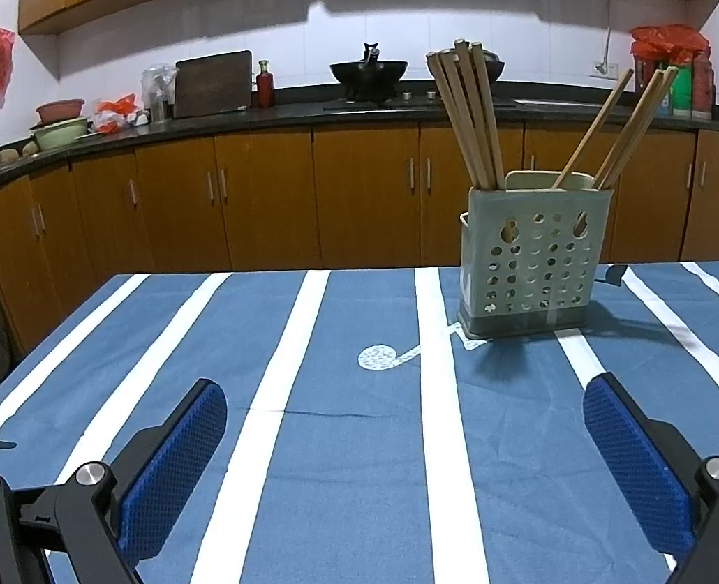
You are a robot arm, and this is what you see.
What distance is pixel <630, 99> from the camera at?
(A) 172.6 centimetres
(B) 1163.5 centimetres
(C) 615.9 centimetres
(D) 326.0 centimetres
A

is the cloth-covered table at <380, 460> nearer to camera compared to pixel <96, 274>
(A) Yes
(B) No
A

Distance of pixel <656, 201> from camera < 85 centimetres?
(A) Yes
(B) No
B

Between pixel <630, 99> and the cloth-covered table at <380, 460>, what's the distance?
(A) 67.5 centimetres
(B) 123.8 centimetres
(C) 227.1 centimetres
C

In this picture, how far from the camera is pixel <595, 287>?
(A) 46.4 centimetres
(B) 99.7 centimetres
A

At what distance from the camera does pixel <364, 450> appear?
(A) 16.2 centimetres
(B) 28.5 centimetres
B

